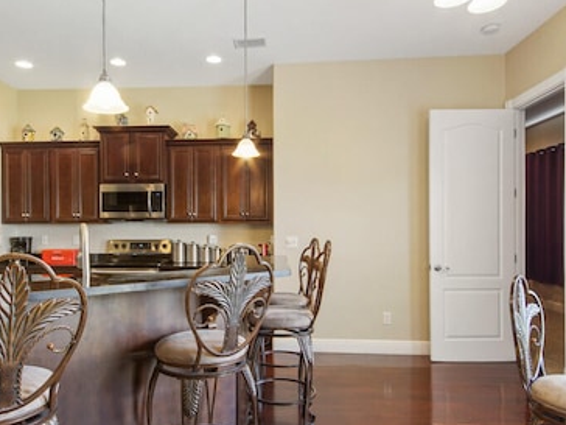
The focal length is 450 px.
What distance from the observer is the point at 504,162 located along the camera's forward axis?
14.1 feet

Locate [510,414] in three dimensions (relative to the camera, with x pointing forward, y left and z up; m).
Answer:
(3.10, -1.51, -1.36)

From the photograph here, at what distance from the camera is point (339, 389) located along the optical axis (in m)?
3.45

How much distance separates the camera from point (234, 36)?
13.1 ft

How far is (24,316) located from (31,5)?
10.0 feet

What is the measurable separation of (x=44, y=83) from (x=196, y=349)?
4.63 metres

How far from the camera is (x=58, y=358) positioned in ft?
5.52

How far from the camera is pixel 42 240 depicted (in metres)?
5.23

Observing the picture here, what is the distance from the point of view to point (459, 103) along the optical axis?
4.58 meters

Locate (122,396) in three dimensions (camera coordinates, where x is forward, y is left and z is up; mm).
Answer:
(1854, 700, -794)

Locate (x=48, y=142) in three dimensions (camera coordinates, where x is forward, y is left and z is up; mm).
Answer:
(4946, 2710, 807)

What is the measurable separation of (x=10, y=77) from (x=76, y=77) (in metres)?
0.75

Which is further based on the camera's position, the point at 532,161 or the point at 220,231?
the point at 532,161

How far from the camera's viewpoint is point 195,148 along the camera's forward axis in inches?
197

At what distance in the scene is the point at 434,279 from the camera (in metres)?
4.31

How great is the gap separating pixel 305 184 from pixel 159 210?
1.68 m

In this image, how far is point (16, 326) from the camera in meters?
1.19

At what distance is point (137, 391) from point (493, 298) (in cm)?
351

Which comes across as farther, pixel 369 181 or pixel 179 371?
pixel 369 181

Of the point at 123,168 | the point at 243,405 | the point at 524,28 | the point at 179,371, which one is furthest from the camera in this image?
the point at 123,168

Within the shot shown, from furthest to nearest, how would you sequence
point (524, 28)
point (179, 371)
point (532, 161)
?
point (532, 161)
point (524, 28)
point (179, 371)

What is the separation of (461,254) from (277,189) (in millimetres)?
1843

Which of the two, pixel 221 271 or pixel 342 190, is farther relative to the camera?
pixel 342 190
